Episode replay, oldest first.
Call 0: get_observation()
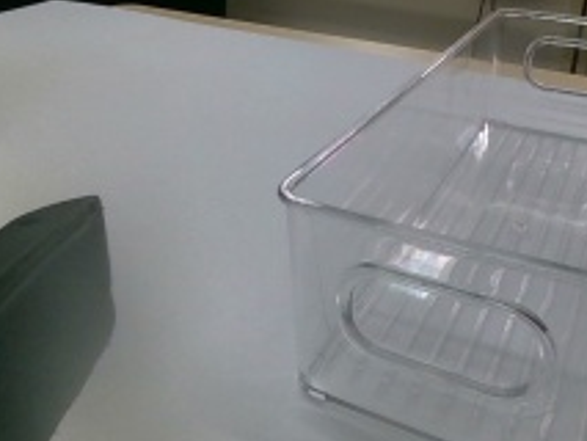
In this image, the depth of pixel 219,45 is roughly 20.9 in.
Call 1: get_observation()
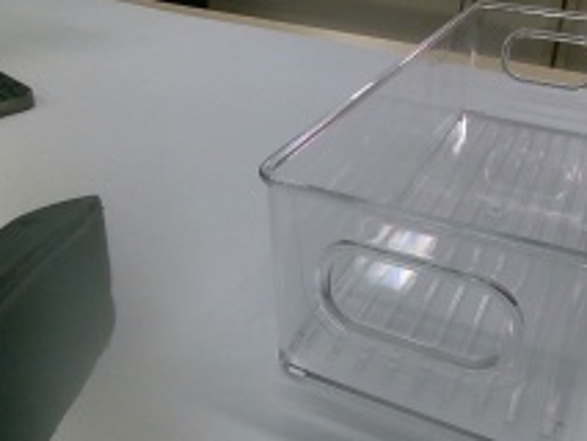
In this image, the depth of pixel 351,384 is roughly 7.6 in.
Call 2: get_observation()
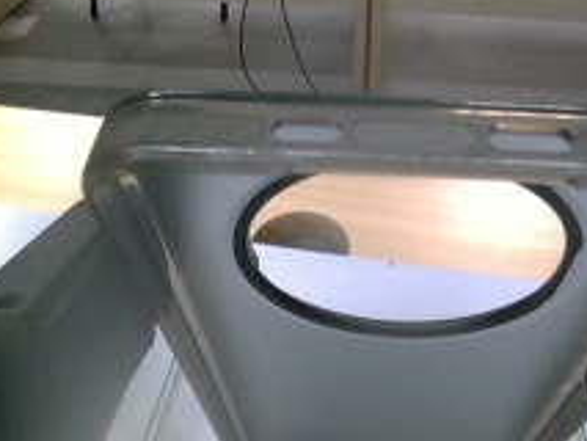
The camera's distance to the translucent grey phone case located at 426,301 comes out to 9.8 in.
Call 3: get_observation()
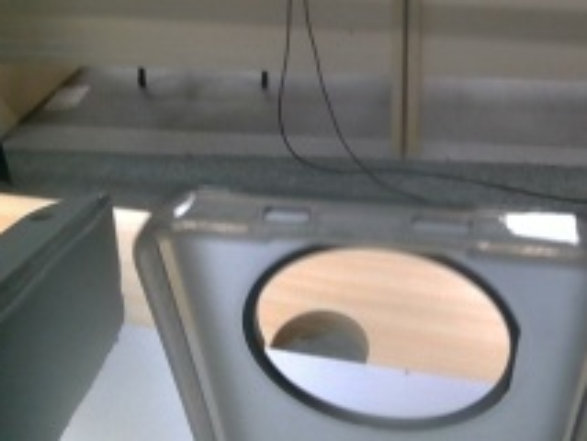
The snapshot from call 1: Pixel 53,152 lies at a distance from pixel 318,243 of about 9.0 in.
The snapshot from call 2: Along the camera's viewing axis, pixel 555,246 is 11.6 in out.
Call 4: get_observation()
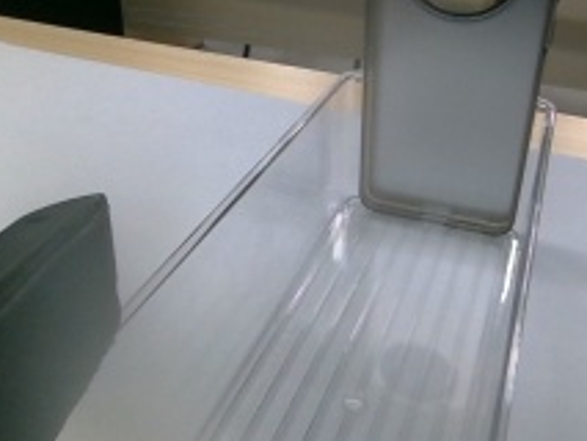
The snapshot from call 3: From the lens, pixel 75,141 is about 71.3 in away.
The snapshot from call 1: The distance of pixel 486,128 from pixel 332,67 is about 5.9 in.
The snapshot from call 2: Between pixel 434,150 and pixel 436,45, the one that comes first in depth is pixel 434,150.
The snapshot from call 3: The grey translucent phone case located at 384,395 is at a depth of 10.1 in.
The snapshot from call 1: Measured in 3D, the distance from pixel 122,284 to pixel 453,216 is 5.9 in.
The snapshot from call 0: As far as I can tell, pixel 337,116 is 15.4 in from the camera.
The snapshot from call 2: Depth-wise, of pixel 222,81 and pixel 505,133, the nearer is pixel 505,133.
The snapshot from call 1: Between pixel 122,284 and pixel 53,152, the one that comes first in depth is pixel 122,284.
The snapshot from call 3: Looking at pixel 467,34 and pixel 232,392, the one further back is pixel 467,34.
